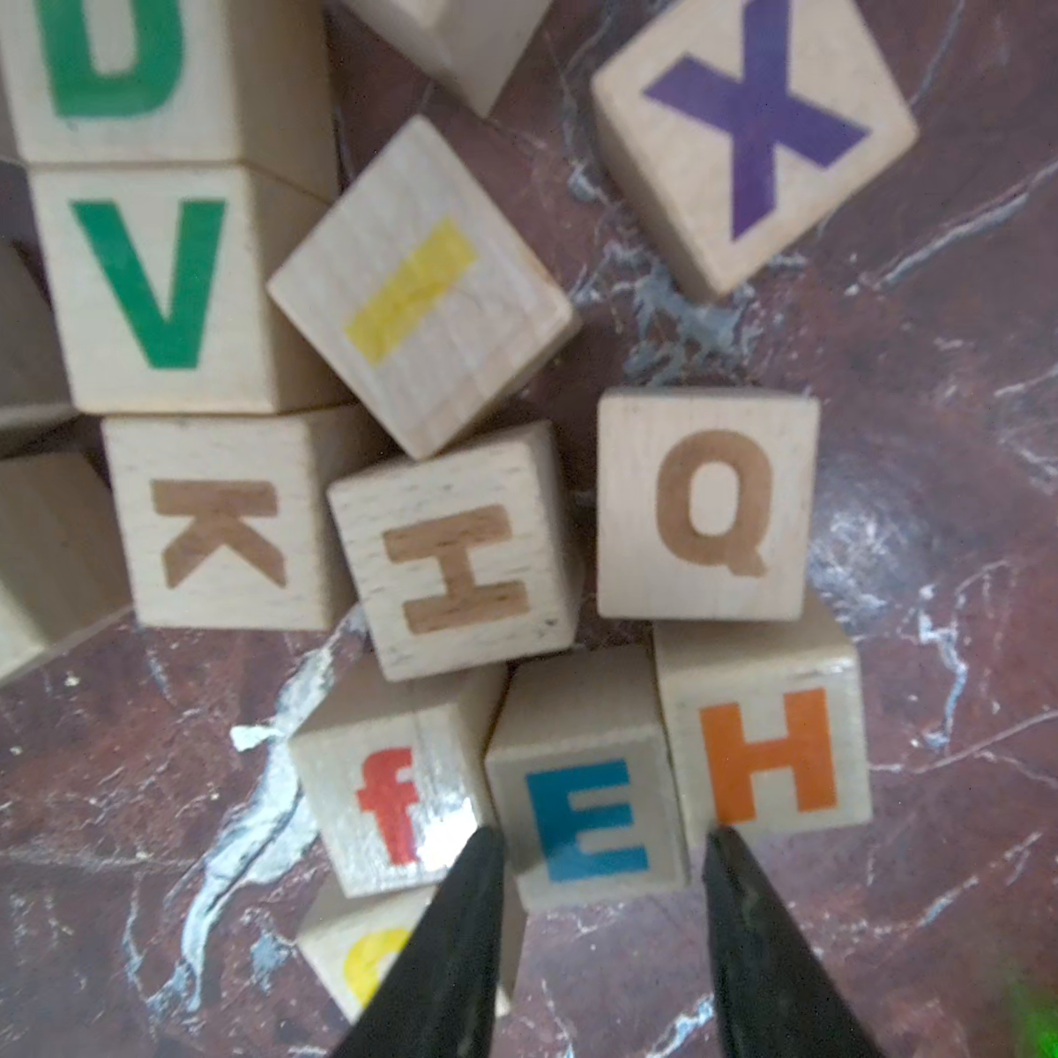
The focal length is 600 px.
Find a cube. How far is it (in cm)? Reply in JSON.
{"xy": [418, 292], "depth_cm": 7.8}
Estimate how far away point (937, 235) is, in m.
0.10
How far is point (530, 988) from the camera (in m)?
0.14
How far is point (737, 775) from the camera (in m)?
0.09
